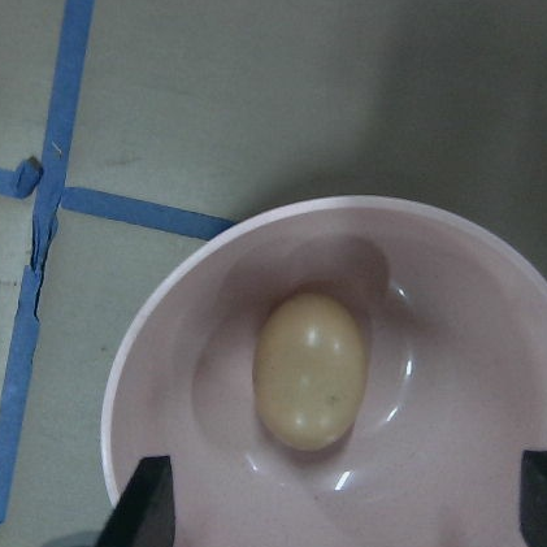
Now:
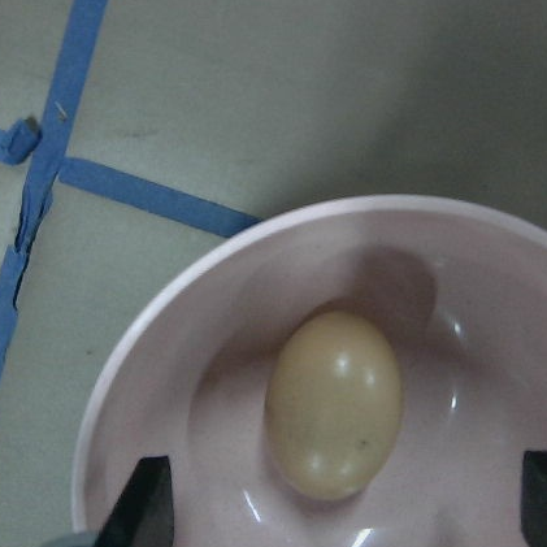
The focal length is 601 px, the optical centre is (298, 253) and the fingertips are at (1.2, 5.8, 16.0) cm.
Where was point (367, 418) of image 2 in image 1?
[336, 378]
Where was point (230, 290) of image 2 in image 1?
[214, 283]
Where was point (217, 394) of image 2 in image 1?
[214, 370]
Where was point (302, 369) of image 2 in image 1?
[279, 344]
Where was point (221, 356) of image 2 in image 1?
[213, 339]
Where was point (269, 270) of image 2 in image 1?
[246, 263]
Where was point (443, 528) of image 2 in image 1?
[414, 465]
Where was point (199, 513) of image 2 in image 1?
[208, 473]
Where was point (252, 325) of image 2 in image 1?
[236, 310]
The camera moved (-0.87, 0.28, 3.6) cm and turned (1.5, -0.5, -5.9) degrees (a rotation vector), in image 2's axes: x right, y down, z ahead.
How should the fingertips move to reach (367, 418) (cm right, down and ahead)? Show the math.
In image 1: (336, 378)
Lens distortion: small
Corrected for the turn = (336, 378) rotated by (-1.5, 0.5, 5.9) degrees = (328, 398)
Disparity in x = 328 - 367 = -39 px
Pixels from centre = 328 - 298 = 30 px
Depth = (focal length * move right - pixels from centre * move ahead) / disparity = (601 * (-0.87) - 30 * 3.6) / (-39) = (-522.87 - 108) / (-39) = -630.87 / (-39) = 16.2 cm
Right of the camera = (x - centre x) * depth / focal length = (367 - 298) * 16.2 / 601 = 1.9 cm
Down from the camera = (y - centre y) * depth / focal length = (418 - 253) * 16.2 / 601 = 4.4 cm
From the fingertips = (right, down, depth) - fingertips = (1.9, 4.4, 16.2) - (1.2, 5.8, 16.0) = (0.7, -1.4, 0.2) cm
Between the fingers? maybe
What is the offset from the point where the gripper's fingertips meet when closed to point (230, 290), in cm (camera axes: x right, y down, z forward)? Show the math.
In image 1: (214, 283)
Lens distortion: small
Corrected for the turn = (214, 283) rotated by (-1.5, 0.5, 5.9) degrees = (216, 290)
Disparity in x = 216 - 230 = -14 px
Pixels from centre = 216 - 298 = -82 px
Depth = (focal length * move right - pixels from centre * move ahead) / disparity = (601 * (-0.87) - (-82) * 3.6) / (-14) = (-522.87 - (-295.2)) / (-14) = -227.67 / (-14) = 16.3 cm
Right of the camera = (x - centre x) * depth / focal length = (230 - 298) * 16.3 / 601 = -1.8 cm
Down from the camera = (y - centre y) * depth / focal length = (290 - 253) * 16.3 / 601 = 1.0 cm
From the fingertips = (right, down, depth) - fingertips = (-1.8, 1.0, 16.3) - (1.2, 5.8, 16.0) = (-3.0, -4.8, 0.3) cm
Between the fingers? no
